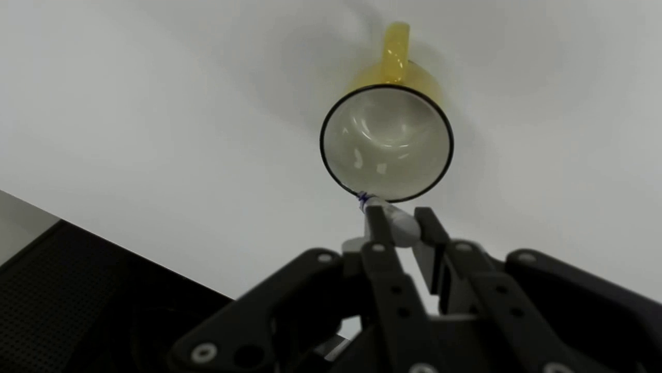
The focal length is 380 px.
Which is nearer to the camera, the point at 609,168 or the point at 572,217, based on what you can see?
the point at 609,168

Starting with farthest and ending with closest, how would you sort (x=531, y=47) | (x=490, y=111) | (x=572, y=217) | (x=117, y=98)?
(x=117, y=98) → (x=572, y=217) → (x=490, y=111) → (x=531, y=47)

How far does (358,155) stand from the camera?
1.064 feet

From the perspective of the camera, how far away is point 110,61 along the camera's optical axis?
0.38 m

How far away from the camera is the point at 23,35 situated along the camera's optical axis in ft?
1.26

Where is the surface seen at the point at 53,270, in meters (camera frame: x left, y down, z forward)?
(0.516, 0.152, 0.703)

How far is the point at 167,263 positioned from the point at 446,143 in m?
0.44

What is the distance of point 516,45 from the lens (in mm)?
297

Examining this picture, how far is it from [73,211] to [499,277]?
22.93 inches

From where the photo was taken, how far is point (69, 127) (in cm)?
44.0

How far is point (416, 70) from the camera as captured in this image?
0.986 feet

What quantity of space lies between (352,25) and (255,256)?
31.3cm

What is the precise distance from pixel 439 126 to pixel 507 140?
0.292ft

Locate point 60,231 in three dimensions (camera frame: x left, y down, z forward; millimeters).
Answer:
(538, 85, 752)

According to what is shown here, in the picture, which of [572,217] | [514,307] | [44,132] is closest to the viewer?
[514,307]

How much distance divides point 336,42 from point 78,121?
0.31 meters

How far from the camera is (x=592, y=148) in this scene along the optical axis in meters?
0.33

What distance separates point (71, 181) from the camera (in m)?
0.49

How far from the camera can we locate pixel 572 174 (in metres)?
0.35

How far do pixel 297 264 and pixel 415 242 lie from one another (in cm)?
6.0

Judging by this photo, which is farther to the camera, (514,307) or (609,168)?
(609,168)

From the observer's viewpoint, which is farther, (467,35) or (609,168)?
(609,168)

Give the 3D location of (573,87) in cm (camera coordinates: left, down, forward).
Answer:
(-19.4, -8.1, 30.5)
